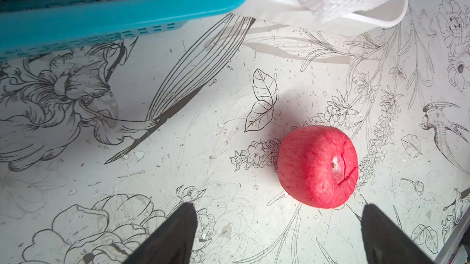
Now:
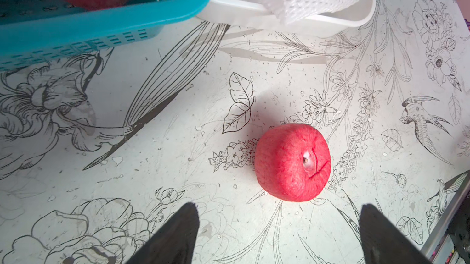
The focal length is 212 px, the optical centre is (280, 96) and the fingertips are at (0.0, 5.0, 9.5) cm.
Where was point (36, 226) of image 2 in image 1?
[57, 220]
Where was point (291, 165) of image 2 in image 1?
[321, 171]
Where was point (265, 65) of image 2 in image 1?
[289, 63]
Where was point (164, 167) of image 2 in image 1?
[185, 164]
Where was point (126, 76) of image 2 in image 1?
[150, 68]
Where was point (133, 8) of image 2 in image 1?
out of view
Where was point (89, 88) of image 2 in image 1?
[112, 79]
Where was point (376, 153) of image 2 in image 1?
[396, 158]
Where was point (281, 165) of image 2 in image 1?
[311, 170]
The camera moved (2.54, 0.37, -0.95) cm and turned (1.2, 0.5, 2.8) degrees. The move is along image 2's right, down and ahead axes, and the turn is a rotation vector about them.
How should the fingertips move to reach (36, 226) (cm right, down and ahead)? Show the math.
In image 1: (57, 220)
Lens distortion: small
With the camera's turn undone = (57, 220) rotated by (-1.2, -0.5, -2.8) degrees = (57, 238)
Parallax in x = 57 - 36 = 21 px
Pixels from centre = 57 - 280 = -223 px
Depth = (focal length * move right - pixels from centre * move ahead) / parallax = (212 * 2.54 - (-223) * (-0.95)) / 21 = (538.48 - 211.85) / 21 = 326.63 / 21 = 15.6 cm
Right of the camera ~ -18.0 cm
Down from the camera ~ 9.1 cm
Offset = (right, down, depth) - fingertips = (-18.0, 9.1, 15.6) - (0.0, 5.0, 9.5) = (-18.0, 4.1, 6.1) cm
Between the fingers? no
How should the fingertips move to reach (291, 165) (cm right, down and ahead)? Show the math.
In image 1: (321, 171)
Lens distortion: small
With the camera's turn undone = (321, 171) rotated by (-1.2, -0.5, -2.8) degrees = (323, 174)
Parallax in x = 323 - 291 = 32 px
Pixels from centre = 323 - 280 = 43 px
Depth = (focal length * move right - pixels from centre * move ahead) / parallax = (212 * 2.54 - 43 * (-0.95)) / 32 = (538.48 - (-40.85)) / 32 = 579.33 / 32 = 18.1 cm
Right of the camera ~ 0.9 cm
Down from the camera ~ 5.6 cm
Offset = (right, down, depth) - fingertips = (0.9, 5.6, 18.1) - (0.0, 5.0, 9.5) = (0.9, 0.6, 8.6) cm
Between the fingers? no
